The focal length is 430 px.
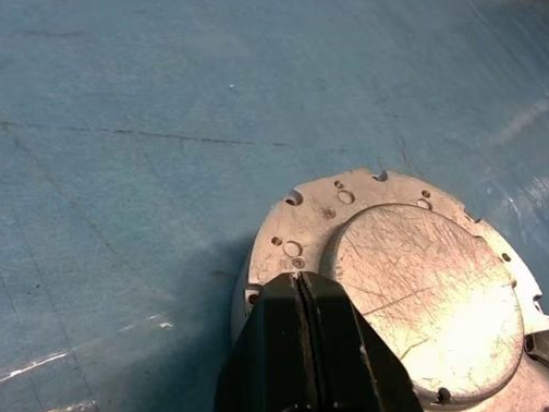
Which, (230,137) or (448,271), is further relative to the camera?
(230,137)

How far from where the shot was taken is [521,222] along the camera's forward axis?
299 mm

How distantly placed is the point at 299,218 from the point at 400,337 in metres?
0.04

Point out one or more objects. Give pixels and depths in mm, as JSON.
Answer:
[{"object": "lid", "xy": [419, 292], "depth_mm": 114}]

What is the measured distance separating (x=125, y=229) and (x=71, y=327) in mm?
35

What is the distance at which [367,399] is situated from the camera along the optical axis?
2.37 inches

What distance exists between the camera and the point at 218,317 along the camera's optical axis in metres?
0.14

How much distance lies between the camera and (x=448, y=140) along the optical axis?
11.96 inches

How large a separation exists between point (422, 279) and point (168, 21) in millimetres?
162

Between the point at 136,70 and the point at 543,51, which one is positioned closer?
the point at 136,70

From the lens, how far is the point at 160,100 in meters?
0.17

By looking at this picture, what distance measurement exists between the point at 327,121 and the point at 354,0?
0.526 ft

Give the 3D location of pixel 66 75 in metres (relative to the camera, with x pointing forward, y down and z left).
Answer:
(0.152, -0.047, 0.075)

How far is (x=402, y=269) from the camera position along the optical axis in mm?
117

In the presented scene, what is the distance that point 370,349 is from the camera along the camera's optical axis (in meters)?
0.07

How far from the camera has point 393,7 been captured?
37.9 centimetres

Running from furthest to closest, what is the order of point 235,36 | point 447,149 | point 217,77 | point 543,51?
point 543,51, point 447,149, point 235,36, point 217,77

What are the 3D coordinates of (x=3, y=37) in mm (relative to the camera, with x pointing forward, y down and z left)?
(145, -59, 94)
